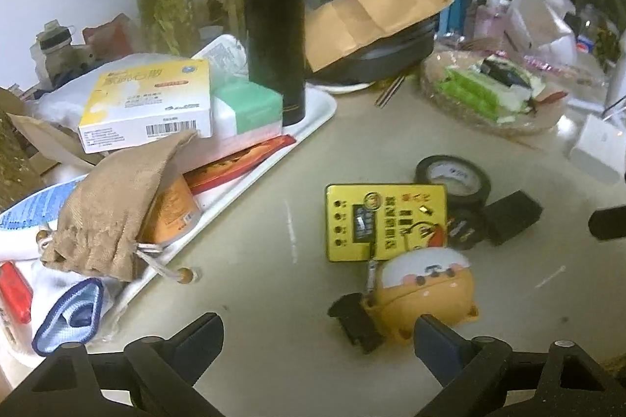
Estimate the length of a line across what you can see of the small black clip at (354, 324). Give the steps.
Actual span ≈ 3.9 cm
Edges: (341, 296), (368, 353)
Span in the image = √((368 - 341)² + (353 - 296)²) = 63 px
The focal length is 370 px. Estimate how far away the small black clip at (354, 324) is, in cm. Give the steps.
Depth = focal length · actual span / span in the image = 370 · 3.9 / 63 = 22.9 cm
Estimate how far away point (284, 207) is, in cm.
31.6
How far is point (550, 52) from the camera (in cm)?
53.2
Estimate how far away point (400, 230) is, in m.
0.249
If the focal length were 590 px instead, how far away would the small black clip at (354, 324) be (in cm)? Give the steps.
Depth = focal length · actual span / span in the image = 590 · 3.9 / 63 = 36.5 cm
